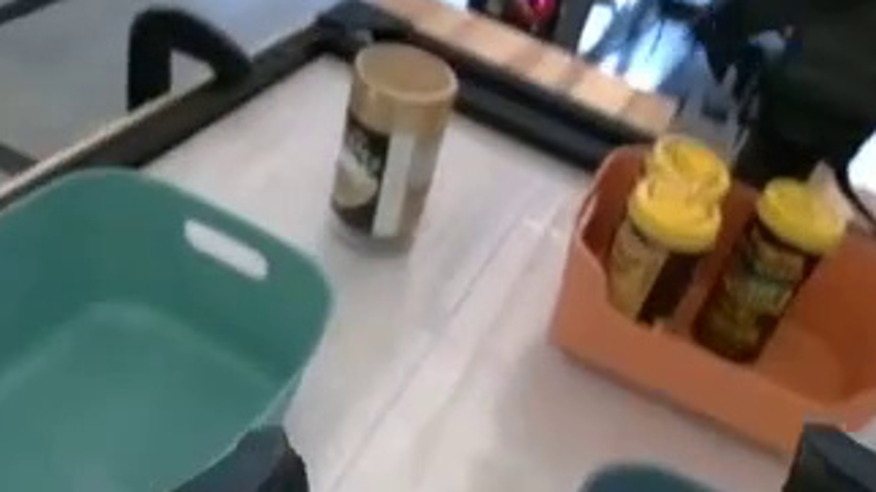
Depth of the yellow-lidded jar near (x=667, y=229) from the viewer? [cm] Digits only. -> 45.8
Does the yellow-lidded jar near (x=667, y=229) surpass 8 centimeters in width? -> no
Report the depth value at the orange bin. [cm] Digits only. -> 56.7
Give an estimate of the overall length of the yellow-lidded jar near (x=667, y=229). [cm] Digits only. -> 7.7
